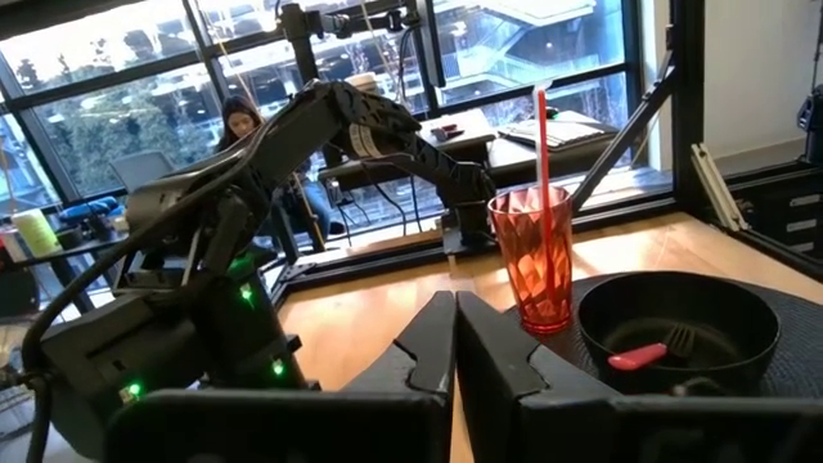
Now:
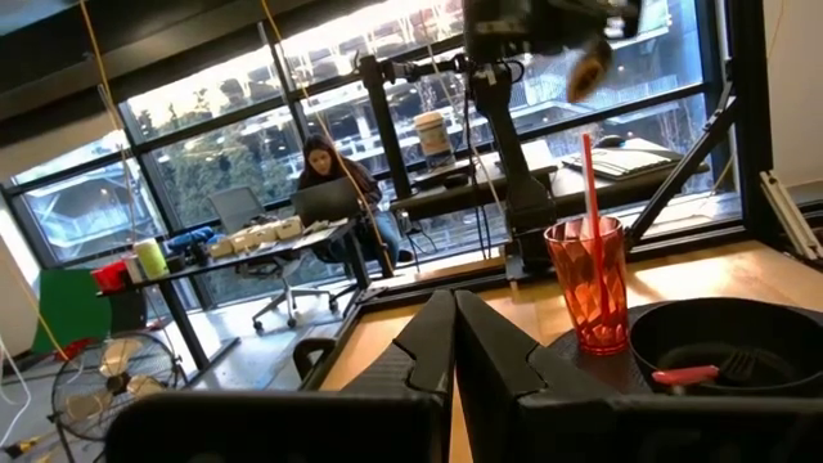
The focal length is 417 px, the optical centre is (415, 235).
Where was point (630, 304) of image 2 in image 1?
[574, 278]
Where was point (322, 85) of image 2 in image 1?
[243, 41]
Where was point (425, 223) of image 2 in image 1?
[357, 193]
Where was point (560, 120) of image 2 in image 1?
[490, 92]
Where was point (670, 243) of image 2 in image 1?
[606, 215]
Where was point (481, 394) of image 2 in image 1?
on the gripper
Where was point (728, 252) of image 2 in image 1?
[660, 224]
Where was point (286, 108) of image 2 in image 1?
[202, 66]
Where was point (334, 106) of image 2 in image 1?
[259, 68]
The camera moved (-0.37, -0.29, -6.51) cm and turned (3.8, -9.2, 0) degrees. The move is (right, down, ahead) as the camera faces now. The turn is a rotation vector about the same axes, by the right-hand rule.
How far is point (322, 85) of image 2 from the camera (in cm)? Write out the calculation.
In image 1: (243, 41)
Lens distortion: small
With the camera's turn undone = (243, 41) rotated by (-3.8, 9.2, 0) degrees = (321, 82)
Parallax in y = 82 - 85 = -3 px, too small to triangulate
Depth by eye ≈ 344.5 cm
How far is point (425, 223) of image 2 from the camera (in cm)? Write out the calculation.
In image 1: (357, 193)
Lens distortion: small
With the camera's turn undone = (357, 193) rotated by (-3.8, 9.2, 0) degrees = (424, 221)
Parallax in y = 221 - 223 = -2 px, too small to triangulate
Depth by eye ≈ 117.4 cm
